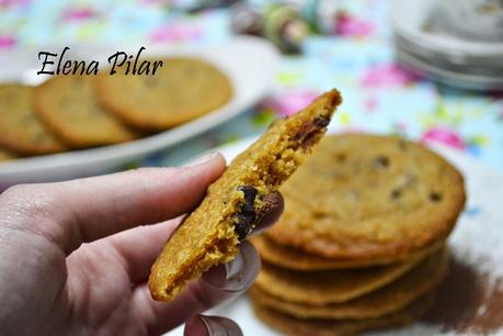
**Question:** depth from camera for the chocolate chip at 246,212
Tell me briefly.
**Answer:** Somewhere near 240 millimeters.

